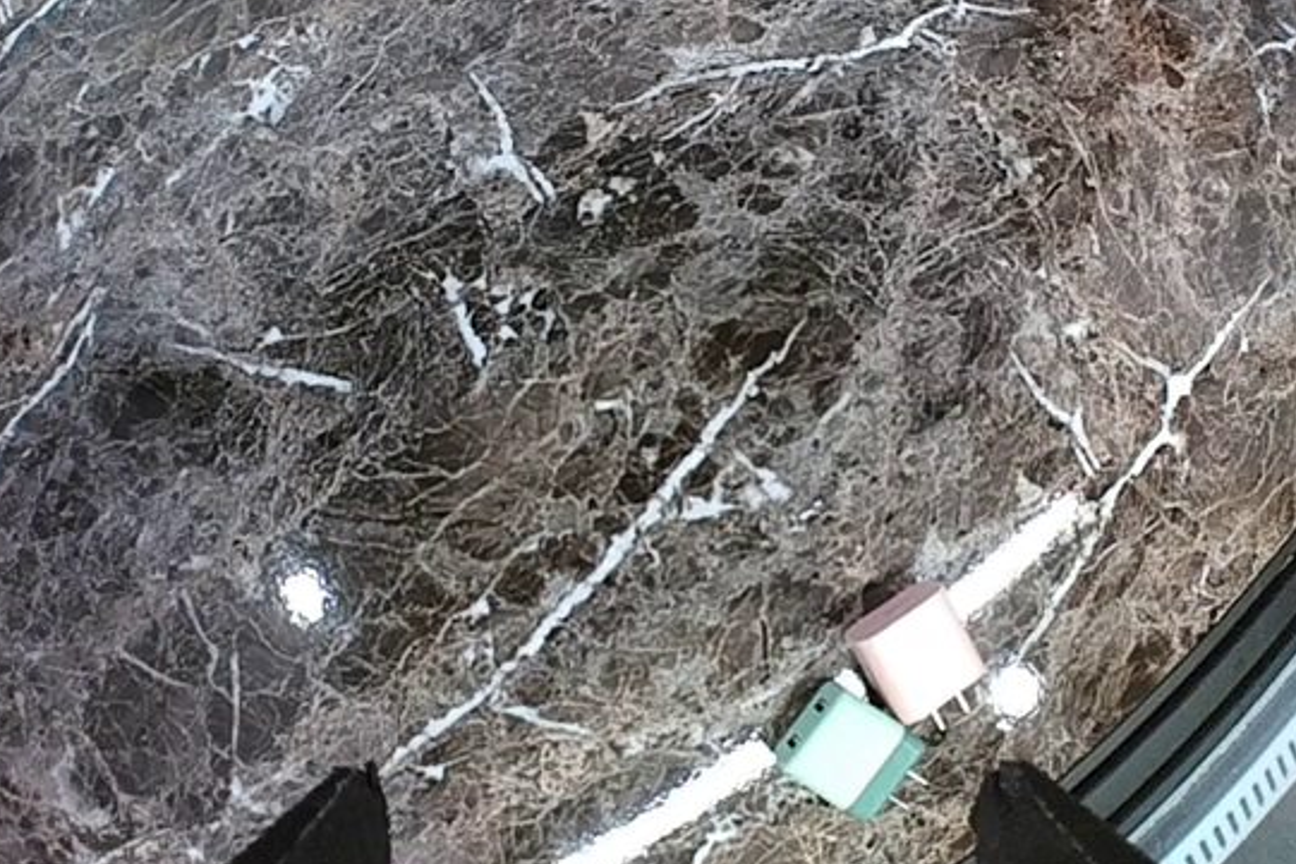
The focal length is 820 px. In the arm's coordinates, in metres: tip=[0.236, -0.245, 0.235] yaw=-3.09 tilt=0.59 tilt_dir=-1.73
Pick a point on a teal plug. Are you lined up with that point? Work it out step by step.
Teal plug: pixel (844, 750)
Spot straight below the gripper: (611, 612)
Offset right in the picture ≈ 0.086 m
Offset up in the picture ≈ -0.056 m
Picture right, in the arm's axes = (cos(yaw), sin(yaw)) = (cos(-3.09), sin(-3.09)) = (-0.999, -0.052)
Picture up, in the arm's axes = (-sin(yaw), cos(yaw)) = (0.052, -0.999)
Move = offset right × picture right + offset up × picture up = 0.086 × (-0.999, -0.052) + (-0.056) × (0.052, -0.999) = (-0.089, 0.051) m
Target = tip + move = (0.236, -0.245) + (-0.089, 0.051) = (0.147, -0.194) m
Distance to move = √((-0.089)² + 0.051²) = 0.103 m
Lined up (within 0.02 m)? 0.103 ≥ 0.02, so no
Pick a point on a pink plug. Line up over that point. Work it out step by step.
Pink plug: pixel (913, 645)
Spot straight below the gripper: (611, 612)
Offset right in the picture ≈ 0.113 m
Offset up in the picture ≈ -0.016 m
Picture right, in the arm's axes = (cos(yaw), sin(yaw)) = (cos(-3.09), sin(-3.09)) = (-0.999, -0.052)
Picture up, in the arm's axes = (-sin(yaw), cos(yaw)) = (0.052, -0.999)
Move = offset right × picture right + offset up × picture up = 0.113 × (-0.999, -0.052) + (-0.016) × (0.052, -0.999) = (-0.114, 0.010) m
Target = tip + move = (0.236, -0.245) + (-0.114, 0.010) = (0.122, -0.235) m
Distance to move = √((-0.114)² + 0.010²) = 0.114 m
Lined up before the move (within 0.02 m)? 0.114 ≥ 0.02, so no
